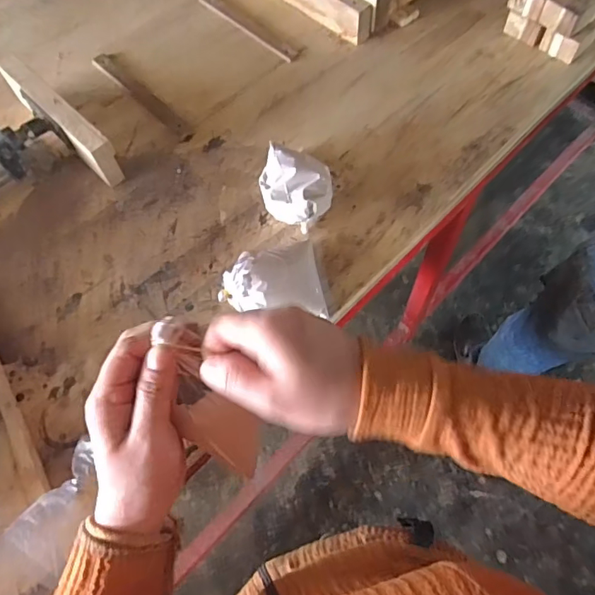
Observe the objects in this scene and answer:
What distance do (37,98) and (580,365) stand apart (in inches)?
58.95

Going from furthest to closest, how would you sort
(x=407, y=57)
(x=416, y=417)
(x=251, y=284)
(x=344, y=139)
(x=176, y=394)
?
1. (x=407, y=57)
2. (x=344, y=139)
3. (x=251, y=284)
4. (x=176, y=394)
5. (x=416, y=417)

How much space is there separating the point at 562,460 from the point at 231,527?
1.159 metres

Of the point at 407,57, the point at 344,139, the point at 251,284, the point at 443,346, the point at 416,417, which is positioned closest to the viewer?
the point at 416,417

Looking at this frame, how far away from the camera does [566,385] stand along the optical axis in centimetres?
29.3

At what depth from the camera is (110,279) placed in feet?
2.204

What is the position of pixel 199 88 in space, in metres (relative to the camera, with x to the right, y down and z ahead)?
(-0.162, -0.348, 0.807)

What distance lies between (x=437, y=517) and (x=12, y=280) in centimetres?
114.1

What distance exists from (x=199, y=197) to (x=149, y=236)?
92mm

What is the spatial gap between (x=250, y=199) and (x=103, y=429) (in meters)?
0.472

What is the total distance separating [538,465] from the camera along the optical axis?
286mm

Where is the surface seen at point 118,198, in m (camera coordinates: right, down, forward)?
(-0.262, -0.147, 0.731)

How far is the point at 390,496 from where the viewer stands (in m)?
1.308

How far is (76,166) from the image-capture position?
0.762m

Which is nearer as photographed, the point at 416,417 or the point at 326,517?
the point at 416,417

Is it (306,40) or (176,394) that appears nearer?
(176,394)

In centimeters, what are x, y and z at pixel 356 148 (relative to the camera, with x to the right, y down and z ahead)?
(9.3, -23.4, 74.9)

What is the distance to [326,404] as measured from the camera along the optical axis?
27.6 centimetres

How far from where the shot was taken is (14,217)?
72.6 cm

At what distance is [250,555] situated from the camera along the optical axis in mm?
1267

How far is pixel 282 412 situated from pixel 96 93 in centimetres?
75.1

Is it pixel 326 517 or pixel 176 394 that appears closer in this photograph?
pixel 176 394

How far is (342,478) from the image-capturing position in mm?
1314
